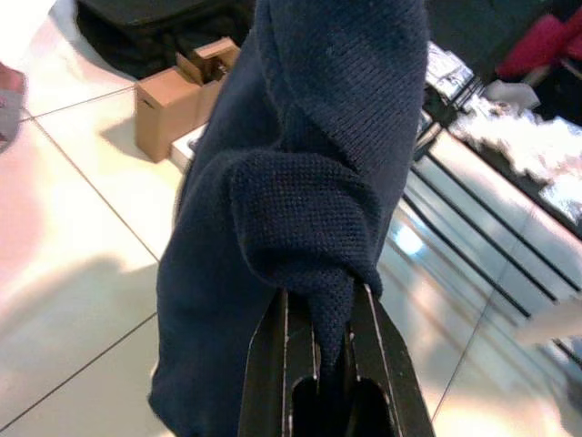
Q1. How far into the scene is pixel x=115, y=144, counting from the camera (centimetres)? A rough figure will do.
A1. 87 centimetres

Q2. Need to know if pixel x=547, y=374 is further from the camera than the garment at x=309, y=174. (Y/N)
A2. Y

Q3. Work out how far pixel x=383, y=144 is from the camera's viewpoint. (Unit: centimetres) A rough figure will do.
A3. 9 centimetres

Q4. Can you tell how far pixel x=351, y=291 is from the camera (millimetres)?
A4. 76 millimetres

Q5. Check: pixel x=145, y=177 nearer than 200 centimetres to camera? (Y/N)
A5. Y

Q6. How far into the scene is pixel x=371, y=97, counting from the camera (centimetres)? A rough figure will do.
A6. 8 centimetres

